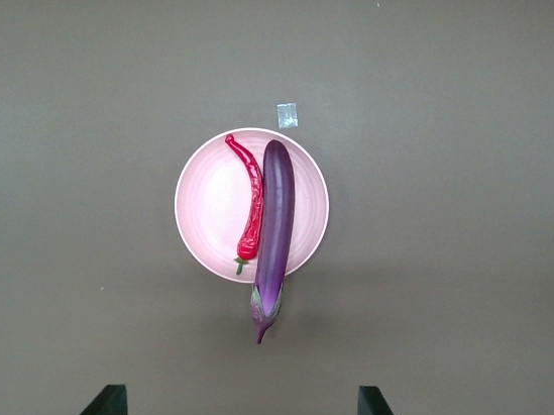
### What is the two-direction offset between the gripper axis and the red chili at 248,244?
16mm to the left, then 35mm up

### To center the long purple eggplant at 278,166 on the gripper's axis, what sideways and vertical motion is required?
21mm to the right, then 130mm up

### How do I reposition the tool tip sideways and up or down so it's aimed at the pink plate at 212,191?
64mm to the left, then 104mm up

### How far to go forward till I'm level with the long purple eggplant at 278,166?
308mm

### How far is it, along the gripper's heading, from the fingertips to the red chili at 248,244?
340mm

